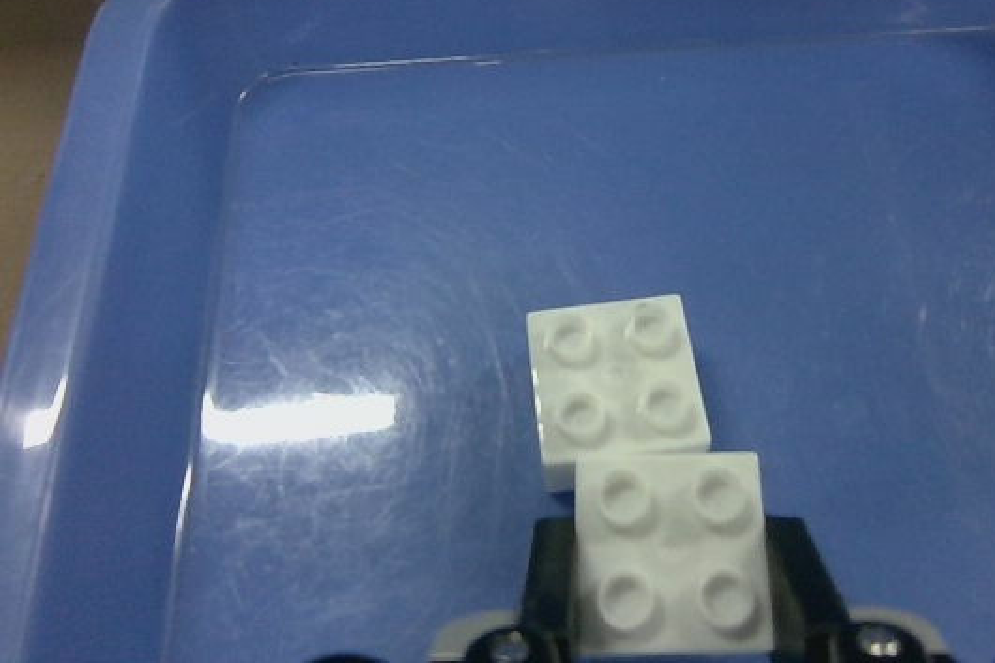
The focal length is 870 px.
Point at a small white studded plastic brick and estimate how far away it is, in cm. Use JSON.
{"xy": [671, 547], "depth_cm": 14.8}
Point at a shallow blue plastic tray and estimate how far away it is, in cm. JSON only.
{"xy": [113, 277], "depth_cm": 17.2}
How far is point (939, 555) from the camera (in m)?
0.174
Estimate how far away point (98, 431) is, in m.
0.160
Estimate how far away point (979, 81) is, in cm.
23.8
